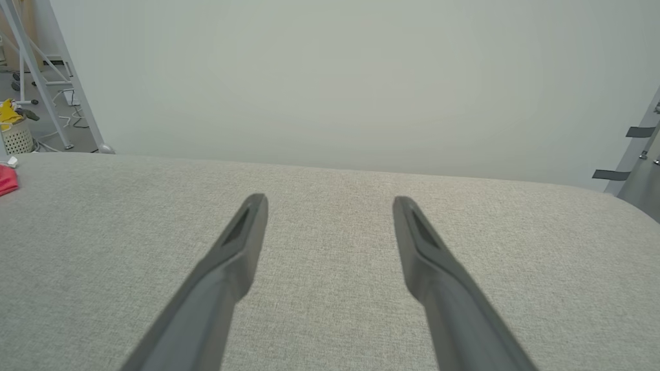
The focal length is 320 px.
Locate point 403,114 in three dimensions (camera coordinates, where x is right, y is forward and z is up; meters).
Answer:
(0.143, 0.623, 0.140)

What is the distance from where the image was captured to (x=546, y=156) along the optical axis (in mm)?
623

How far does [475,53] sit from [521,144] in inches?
8.09

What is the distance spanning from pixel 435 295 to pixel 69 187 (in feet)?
1.665

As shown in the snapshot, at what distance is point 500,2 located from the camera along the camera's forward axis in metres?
0.495

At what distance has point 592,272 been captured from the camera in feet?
1.017

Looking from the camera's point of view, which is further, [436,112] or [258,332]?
[436,112]

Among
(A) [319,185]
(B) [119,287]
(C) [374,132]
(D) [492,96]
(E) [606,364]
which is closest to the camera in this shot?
(E) [606,364]

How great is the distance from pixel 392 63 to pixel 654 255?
44.6cm

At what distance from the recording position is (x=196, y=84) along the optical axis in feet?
2.182

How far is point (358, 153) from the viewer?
69.0 centimetres

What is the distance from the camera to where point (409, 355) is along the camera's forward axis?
0.776ft

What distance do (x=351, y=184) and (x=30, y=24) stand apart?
10.323 ft

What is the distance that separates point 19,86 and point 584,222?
3.085 m

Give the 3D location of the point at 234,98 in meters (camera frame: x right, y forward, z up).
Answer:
(-0.204, 0.667, 0.187)

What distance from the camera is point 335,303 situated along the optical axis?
26.9 cm

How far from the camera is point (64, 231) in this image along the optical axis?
336mm

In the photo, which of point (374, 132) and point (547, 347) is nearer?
point (547, 347)

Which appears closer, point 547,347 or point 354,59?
point 547,347

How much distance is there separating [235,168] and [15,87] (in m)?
2.666

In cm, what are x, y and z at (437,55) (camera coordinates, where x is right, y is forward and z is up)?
(18.9, 55.4, 22.9)

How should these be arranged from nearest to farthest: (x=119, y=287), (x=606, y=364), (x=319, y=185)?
(x=606, y=364), (x=119, y=287), (x=319, y=185)

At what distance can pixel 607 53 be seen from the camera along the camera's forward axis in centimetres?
51.0
